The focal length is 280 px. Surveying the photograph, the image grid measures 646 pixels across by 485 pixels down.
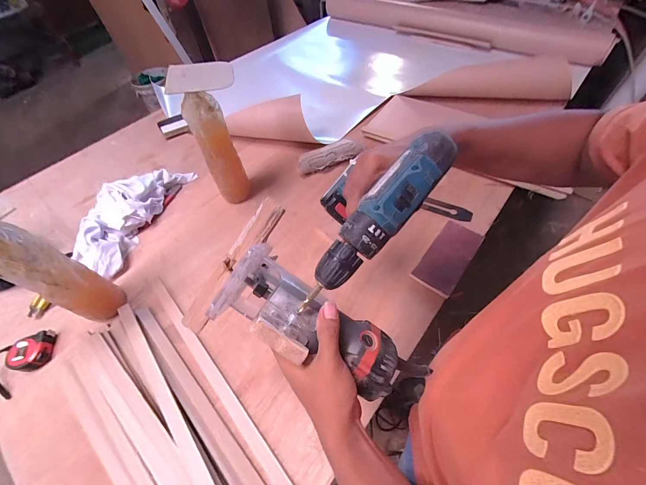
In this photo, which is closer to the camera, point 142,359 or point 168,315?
point 142,359

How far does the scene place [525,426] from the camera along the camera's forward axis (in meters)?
0.194

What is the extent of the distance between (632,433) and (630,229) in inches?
5.22

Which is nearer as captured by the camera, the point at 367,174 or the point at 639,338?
the point at 639,338

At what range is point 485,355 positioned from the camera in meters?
0.288

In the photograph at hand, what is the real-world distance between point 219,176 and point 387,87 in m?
0.933

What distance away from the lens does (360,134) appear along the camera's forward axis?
90.8 centimetres

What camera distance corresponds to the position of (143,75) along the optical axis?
217.5 centimetres

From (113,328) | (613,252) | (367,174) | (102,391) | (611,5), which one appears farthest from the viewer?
(611,5)

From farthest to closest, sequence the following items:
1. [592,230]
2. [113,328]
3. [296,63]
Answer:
1. [296,63]
2. [113,328]
3. [592,230]

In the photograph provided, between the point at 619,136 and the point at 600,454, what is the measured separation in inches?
12.05

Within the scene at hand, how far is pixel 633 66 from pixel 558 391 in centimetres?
220.1

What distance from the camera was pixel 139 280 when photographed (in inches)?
26.51

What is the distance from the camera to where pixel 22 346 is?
569 mm

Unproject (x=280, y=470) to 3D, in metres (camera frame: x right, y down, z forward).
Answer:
(-0.069, 0.370, 0.456)

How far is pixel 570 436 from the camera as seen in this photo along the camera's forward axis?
0.540ft

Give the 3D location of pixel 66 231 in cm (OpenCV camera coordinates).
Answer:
(-71.4, -3.2, 78.5)

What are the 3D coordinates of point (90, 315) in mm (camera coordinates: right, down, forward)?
(-481, 150, 582)

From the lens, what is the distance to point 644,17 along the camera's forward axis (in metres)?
1.537

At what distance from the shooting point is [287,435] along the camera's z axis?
0.482m

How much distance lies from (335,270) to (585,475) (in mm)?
205

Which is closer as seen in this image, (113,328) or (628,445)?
(628,445)

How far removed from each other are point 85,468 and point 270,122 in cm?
86.9
